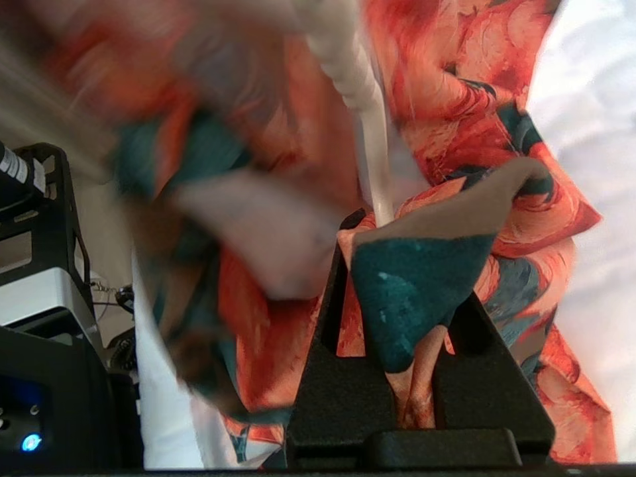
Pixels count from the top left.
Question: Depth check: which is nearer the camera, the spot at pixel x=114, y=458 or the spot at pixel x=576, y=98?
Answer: spot at pixel x=576, y=98

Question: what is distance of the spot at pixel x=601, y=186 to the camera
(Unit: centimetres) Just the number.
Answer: 34

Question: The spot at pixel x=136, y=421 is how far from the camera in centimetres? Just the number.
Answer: 52

